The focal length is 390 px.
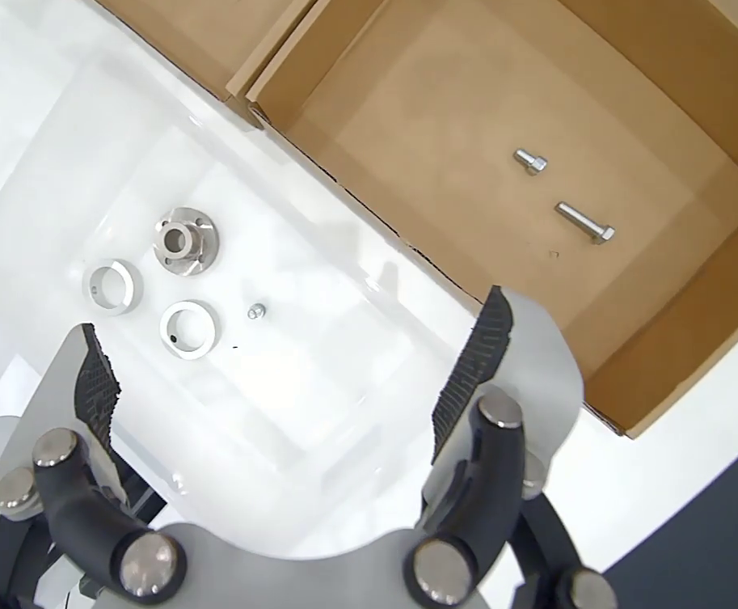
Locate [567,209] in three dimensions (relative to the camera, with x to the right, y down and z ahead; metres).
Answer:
(0.139, -0.068, 0.299)

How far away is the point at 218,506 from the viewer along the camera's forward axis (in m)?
0.336

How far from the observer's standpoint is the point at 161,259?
0.980 feet

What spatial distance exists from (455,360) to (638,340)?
13.1 cm

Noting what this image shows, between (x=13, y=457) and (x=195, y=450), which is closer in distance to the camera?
(x=13, y=457)

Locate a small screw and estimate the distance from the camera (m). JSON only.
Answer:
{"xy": [257, 310], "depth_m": 0.312}

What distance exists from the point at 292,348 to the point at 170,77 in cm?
24.2

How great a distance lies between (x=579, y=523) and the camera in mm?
339

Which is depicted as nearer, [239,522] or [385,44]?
[385,44]

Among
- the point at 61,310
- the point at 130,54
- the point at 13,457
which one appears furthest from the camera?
the point at 61,310

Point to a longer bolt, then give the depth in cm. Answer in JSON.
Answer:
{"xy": [586, 221], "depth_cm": 29.8}

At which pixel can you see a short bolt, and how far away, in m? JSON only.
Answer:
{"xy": [530, 161], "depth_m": 0.294}

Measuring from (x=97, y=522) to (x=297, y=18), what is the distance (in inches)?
10.74

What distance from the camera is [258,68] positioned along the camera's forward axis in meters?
0.229

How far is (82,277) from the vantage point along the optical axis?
31.0cm

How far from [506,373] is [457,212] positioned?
22.9 centimetres

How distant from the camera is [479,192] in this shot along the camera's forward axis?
303mm

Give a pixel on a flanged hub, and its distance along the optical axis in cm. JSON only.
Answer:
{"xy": [184, 238], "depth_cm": 29.6}

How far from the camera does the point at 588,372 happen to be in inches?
12.52

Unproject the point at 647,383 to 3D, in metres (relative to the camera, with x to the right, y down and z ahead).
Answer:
(0.177, 0.051, 0.273)

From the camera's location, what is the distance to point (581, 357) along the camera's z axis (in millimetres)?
317
